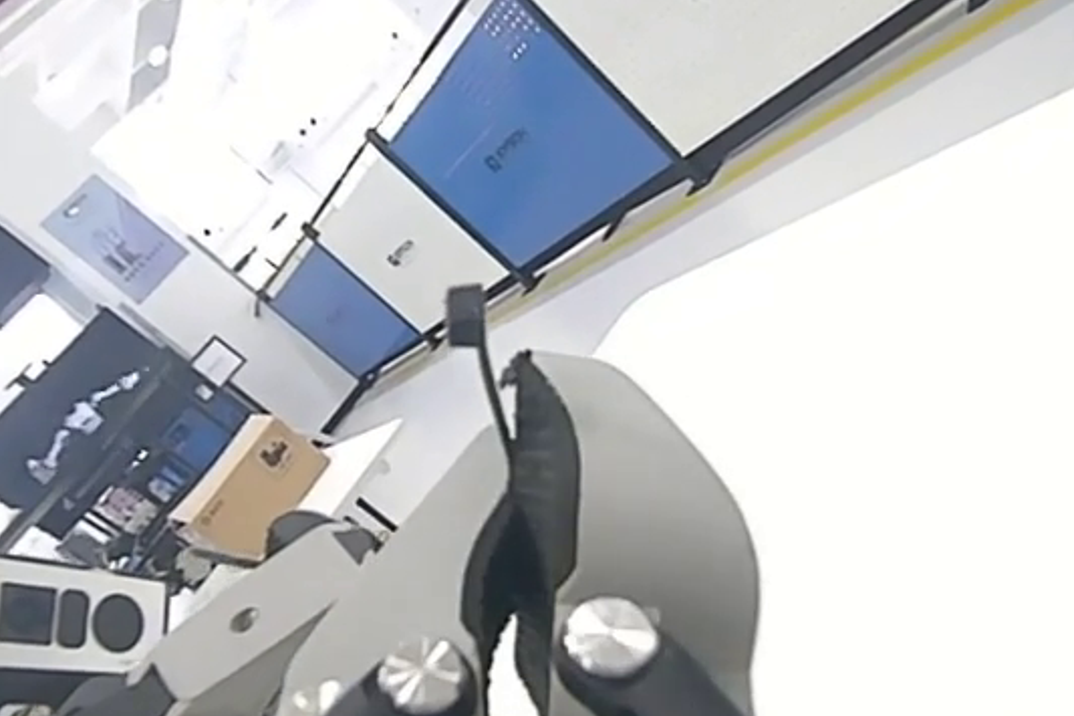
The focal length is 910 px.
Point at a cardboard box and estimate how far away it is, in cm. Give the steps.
Position in the image: (273, 464)
Opposite edges: (208, 547), (295, 428)
Apparent size = √((295 - 208)² + (547 - 428)²) = 147 px
True size ≈ 26.7 cm
Depth = focal length × true size / apparent size = 910 × 26.7 / 147 = 165.3 cm
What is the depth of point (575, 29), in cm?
270.5
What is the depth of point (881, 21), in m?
2.261
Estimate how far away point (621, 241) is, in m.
3.208
